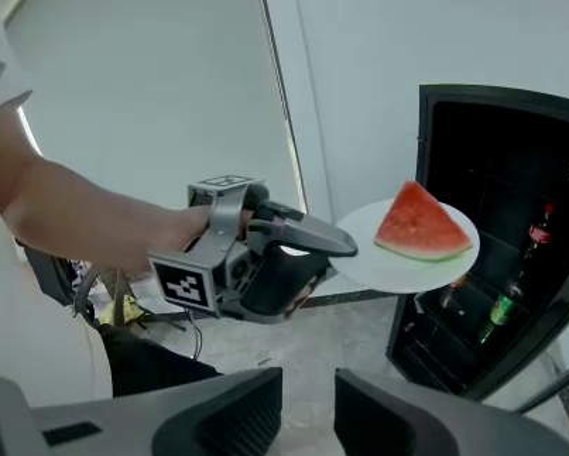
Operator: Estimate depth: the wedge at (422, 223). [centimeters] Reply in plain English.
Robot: Looking through the camera, the wedge at (422, 223) is about 16.1 cm away.
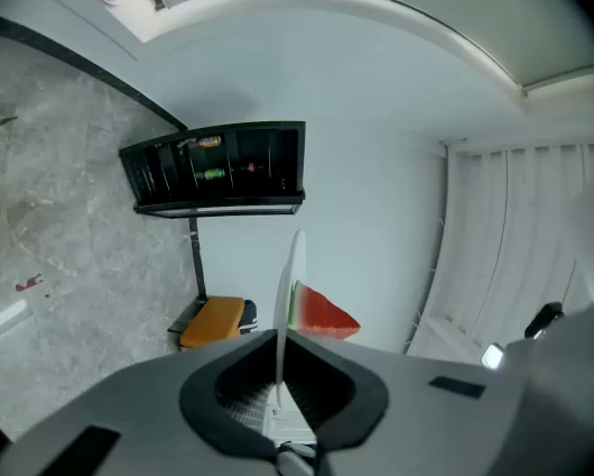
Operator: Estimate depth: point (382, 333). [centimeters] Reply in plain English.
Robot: Looking through the camera, point (382, 333) is about 178.7 cm away.
